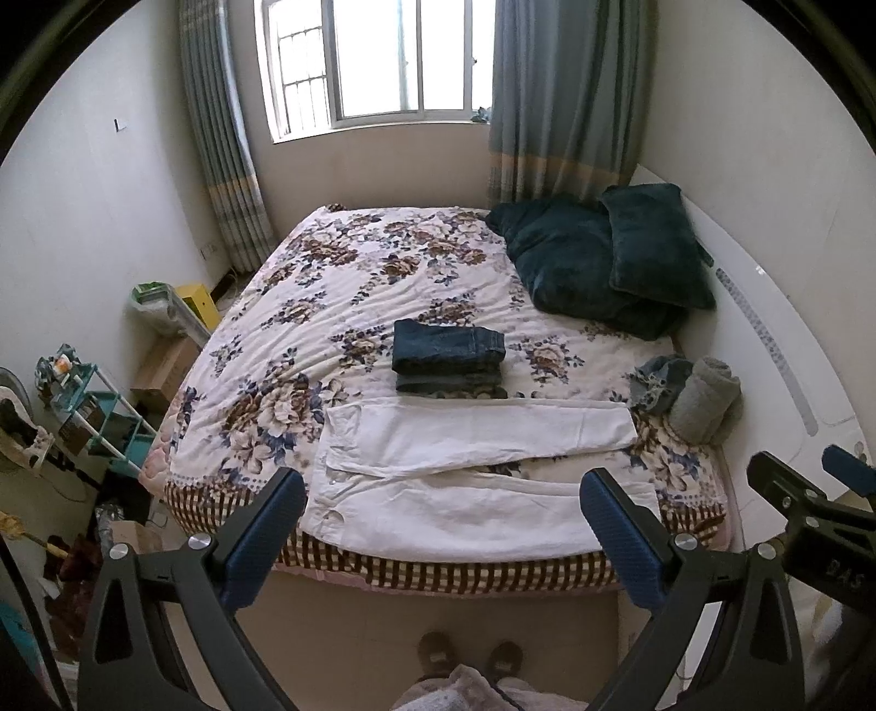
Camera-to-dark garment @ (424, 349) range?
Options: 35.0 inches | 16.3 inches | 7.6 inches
35.0 inches
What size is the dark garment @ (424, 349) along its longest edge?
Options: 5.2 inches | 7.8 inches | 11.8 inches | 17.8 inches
11.8 inches
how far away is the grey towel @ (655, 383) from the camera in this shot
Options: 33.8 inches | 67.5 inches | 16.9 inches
33.8 inches
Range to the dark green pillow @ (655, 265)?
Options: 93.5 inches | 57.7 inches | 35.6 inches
35.6 inches
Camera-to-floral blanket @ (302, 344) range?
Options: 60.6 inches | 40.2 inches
40.2 inches
